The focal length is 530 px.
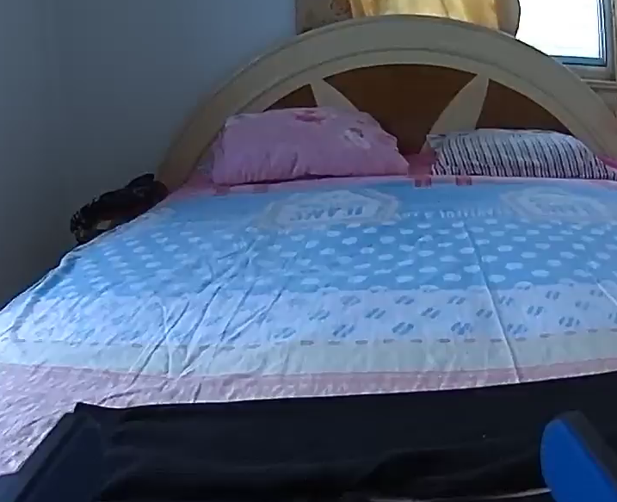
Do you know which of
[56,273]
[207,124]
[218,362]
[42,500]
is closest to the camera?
[42,500]

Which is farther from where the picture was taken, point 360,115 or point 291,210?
point 360,115

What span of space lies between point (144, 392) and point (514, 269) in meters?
0.60

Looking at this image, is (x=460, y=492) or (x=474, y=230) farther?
(x=474, y=230)

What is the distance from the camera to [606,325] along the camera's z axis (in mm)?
605

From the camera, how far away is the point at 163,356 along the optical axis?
24.66 inches

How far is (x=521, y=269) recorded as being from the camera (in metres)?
0.82

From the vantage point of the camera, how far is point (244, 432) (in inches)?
18.00

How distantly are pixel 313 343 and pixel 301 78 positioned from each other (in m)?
1.52

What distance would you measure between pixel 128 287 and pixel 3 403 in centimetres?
35.8

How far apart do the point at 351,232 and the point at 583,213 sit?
57.0 cm

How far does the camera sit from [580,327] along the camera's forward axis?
605mm

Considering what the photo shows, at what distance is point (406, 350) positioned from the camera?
59.7 cm

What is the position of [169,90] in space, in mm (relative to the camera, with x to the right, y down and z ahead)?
(-574, -660, 2044)

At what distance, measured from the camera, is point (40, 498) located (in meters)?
0.08

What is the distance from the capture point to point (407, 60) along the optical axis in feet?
6.11

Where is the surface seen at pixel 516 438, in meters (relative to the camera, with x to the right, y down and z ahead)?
(0.181, 0.162, 0.411)
